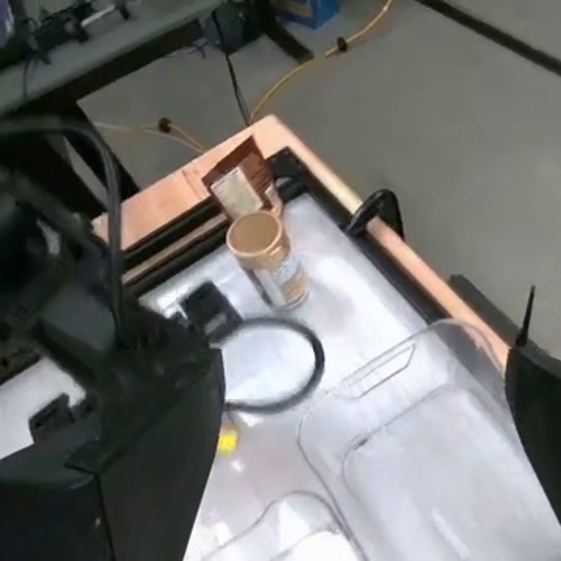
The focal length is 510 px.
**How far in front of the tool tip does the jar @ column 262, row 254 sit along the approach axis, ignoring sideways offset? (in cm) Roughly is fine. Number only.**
38

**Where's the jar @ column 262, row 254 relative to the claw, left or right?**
left

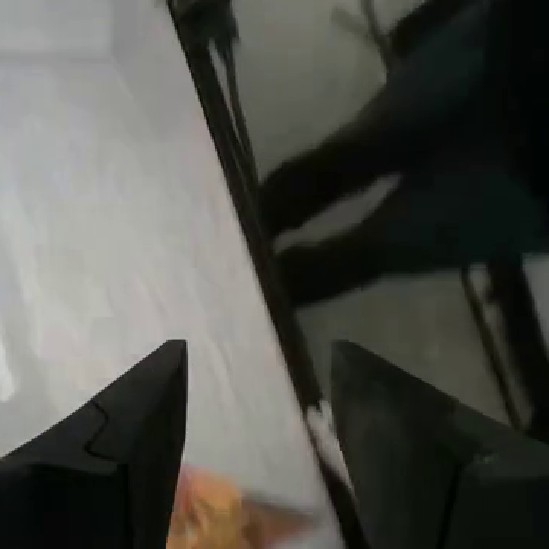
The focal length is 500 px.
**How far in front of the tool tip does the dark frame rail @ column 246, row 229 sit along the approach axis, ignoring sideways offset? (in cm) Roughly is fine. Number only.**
25

